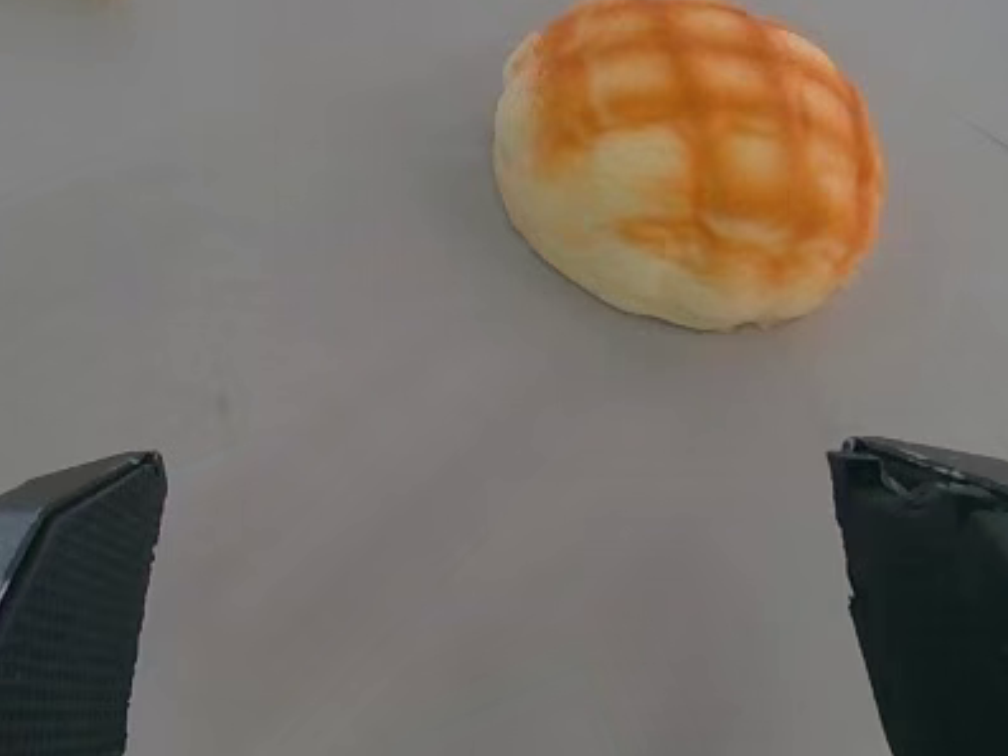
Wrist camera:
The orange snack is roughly 0.094 meters across.
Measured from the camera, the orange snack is 0.215 meters away.
